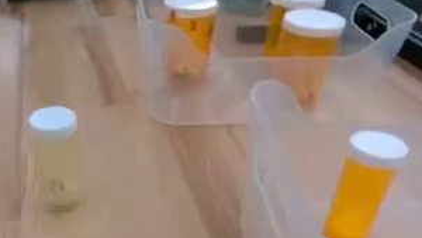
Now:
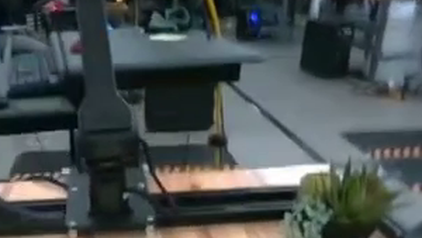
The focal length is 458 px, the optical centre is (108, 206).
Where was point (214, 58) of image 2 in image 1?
out of view
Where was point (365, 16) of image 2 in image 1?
out of view
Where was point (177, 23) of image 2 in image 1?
out of view
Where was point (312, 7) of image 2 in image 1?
out of view
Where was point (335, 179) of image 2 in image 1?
out of view
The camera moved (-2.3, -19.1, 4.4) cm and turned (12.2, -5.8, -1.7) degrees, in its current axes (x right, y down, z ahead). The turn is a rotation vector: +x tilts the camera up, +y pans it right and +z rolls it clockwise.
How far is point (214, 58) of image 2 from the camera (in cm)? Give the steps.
In image 1: out of view, so can't triangulate
Estimated depth: about 105.7 cm
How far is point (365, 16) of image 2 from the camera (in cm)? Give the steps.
In image 1: out of view, so can't triangulate
Estimated depth: about 470.9 cm
